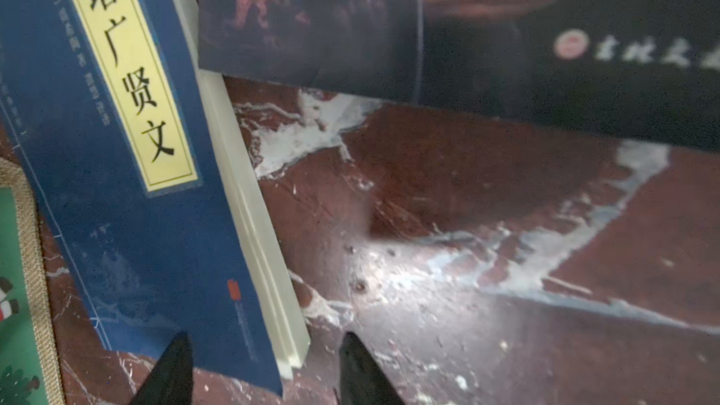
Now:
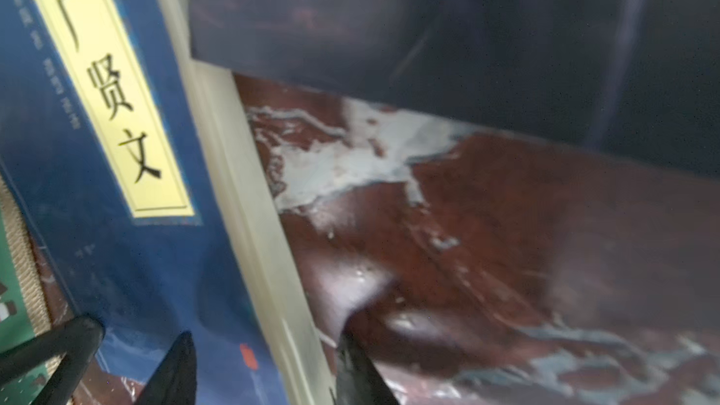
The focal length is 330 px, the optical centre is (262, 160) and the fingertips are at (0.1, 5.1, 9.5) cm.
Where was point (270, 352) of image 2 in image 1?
[253, 281]
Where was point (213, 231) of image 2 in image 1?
[212, 189]
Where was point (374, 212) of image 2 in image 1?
[322, 170]
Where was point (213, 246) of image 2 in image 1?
[212, 200]
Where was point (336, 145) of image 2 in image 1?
[295, 125]
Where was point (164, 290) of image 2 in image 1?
[169, 252]
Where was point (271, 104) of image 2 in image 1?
[251, 100]
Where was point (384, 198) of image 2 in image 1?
[327, 159]
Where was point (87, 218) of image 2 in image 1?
[105, 199]
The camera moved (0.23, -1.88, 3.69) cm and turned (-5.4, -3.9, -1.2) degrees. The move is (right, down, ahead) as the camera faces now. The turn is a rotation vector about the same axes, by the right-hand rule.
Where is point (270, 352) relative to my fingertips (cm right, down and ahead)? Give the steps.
In image 1: (253, 281)
Lens distortion: small
Without the rotation = (253, 281) rotated by (5.4, 3.9, 1.2) degrees = (273, 247)
Disparity in y = 247 - 352 = -105 px
Pixels from centre = 247 - 160 = 87 px
Depth = (focal length * move down - pixels from centre * move ahead) / disparity = (330 * (-1.88) - 87 * 3.69) / (-105) = (-620.4 - 321.03) / (-105) = -941.43 / (-105) = 9.0 cm
Right of the camera ≈ 0.2 cm
Down from the camera ≈ 4.9 cm
Offset = (right, down, depth) - fingertips = (0.2, 4.9, 9.0) - (0.1, 5.1, 9.5) = (0.1, -0.2, -0.5) cm
Between the fingers? yes
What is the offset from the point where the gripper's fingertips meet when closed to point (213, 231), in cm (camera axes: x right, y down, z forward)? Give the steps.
In image 1: (212, 189)
Lens distortion: small
Without the rotation = (212, 189) rotated by (5.4, 3.9, 1.2) degrees = (235, 157)
Disparity in y = 157 - 231 = -74 px
Pixels from centre = 157 - 160 = -3 px
Depth = (focal length * move down - pixels from centre * move ahead) / disparity = (330 * (-1.88) - (-3) * 3.69) / (-74) = (-620.4 - (-11.07)) / (-74) = -609.33 / (-74) = 8.2 cm
Right of the camera ≈ -1.2 cm
Down from the camera ≈ 1.6 cm
Offset = (right, down, depth) - fingertips = (-1.2, 1.6, 8.2) - (0.1, 5.1, 9.5) = (-1.3, -3.5, -1.3) cm
Between the fingers? no
